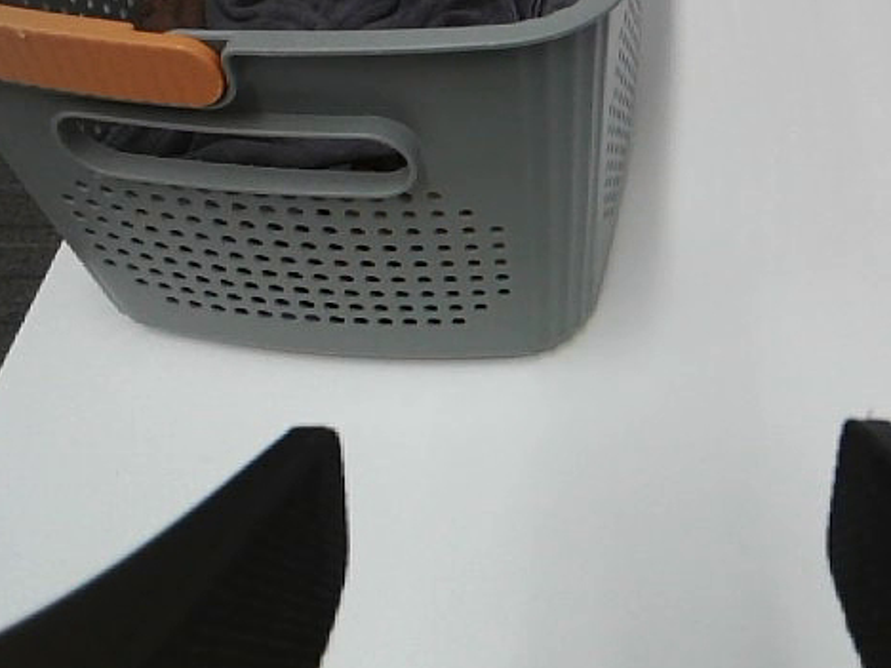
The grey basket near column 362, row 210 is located 23.3 centimetres from the end effector's fingertips.
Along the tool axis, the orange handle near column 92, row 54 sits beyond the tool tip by 17.7 centimetres.
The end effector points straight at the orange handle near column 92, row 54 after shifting 14.0 centimetres left and 2.6 centimetres up.
